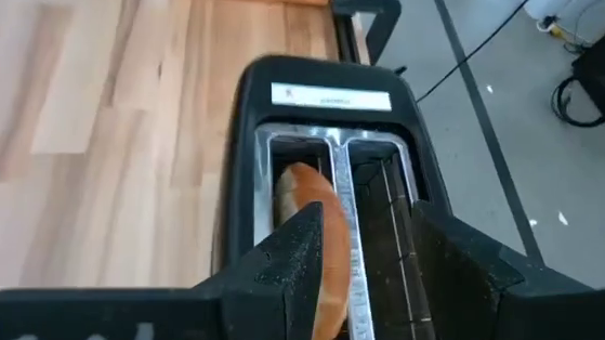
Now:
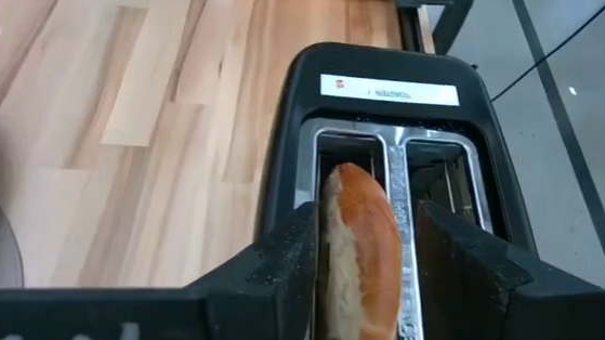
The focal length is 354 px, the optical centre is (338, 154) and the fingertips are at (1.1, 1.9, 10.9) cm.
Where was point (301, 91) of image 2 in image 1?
[253, 100]
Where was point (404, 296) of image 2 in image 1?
[354, 273]
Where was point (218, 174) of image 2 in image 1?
[164, 179]
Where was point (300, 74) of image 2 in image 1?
[251, 84]
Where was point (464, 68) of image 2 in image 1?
[395, 77]
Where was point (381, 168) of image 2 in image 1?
[328, 166]
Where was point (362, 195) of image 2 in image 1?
[313, 191]
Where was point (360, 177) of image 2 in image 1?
[312, 175]
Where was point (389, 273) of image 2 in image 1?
[340, 254]
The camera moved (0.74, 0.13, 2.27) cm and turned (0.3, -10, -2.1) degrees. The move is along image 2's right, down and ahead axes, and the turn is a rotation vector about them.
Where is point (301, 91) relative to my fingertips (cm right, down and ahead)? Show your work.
Match in image 1: (253, 100)
Lens distortion: small
With the camera's turn undone = (253, 100) rotated by (-0.3, 10, 2.1) degrees = (318, 101)
Shift in x = 318 - 301 = 17 px
Pixels from centre = 318 - 338 = -20 px
Depth = (focal length * move right - pixels from centre * move ahead) / shift = (354 * 0.74 - (-20) * 2.27) / 17 = (261.96 - (-45.4)) / 17 = 307.36 / 17 = 18.1 cm
Right of the camera = (x - centre x) * depth / focal length = (301 - 338) * 18.1 / 354 = -1.9 cm
Down from the camera = (y - centre y) * depth / focal length = (91 - 154) * 18.1 / 354 = -3.2 cm
Offset = (right, down, depth) - fingertips = (-1.9, -3.2, 18.1) - (1.1, 1.9, 10.9) = (-3.0, -5.1, 7.2) cm
Between the fingers? no
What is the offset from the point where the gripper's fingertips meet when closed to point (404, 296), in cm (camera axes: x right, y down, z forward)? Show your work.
Match in image 1: (354, 273)
Lens distortion: small
With the camera's turn undone = (354, 273) rotated by (-0.3, 10, 2.1) degrees = (413, 279)
Shift in y = 279 - 296 = -17 px
Pixels from centre = 279 - 154 = 125 px
Depth = (focal length * move down - pixels from centre * move ahead) / shift = (354 * 0.13 - 125 * 2.27) / (-17) = (46.02 - 283.75) / (-17) = -237.73 / (-17) = 14.0 cm
Right of the camera = (x - centre x) * depth / focal length = (404 - 338) * 14.0 / 354 = 2.6 cm
Down from the camera = (y - centre y) * depth / focal length = (296 - 154) * 14.0 / 354 = 5.6 cm
Offset = (right, down, depth) - fingertips = (2.6, 5.6, 14.0) - (1.1, 1.9, 10.9) = (1.5, 3.7, 3.1) cm
Between the fingers? no
